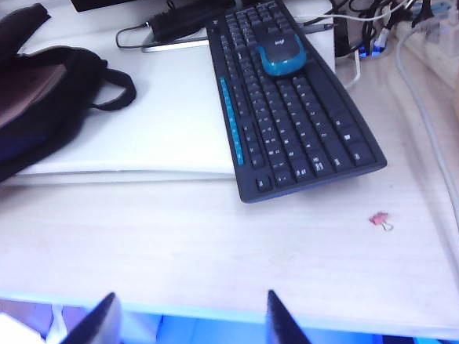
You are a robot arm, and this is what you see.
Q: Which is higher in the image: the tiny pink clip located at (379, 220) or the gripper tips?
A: the tiny pink clip located at (379, 220)
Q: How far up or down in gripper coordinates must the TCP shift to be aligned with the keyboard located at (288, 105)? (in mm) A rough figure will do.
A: 85 down
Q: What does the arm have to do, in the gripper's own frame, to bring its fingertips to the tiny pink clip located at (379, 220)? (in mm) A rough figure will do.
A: 160 to the right, 167 down, 224 forward
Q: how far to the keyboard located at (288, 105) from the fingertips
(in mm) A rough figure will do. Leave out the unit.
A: 349
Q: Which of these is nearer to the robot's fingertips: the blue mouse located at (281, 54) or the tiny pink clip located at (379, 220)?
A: tiny pink clip
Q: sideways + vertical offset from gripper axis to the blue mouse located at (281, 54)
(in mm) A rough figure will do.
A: 66 to the right, 40 down
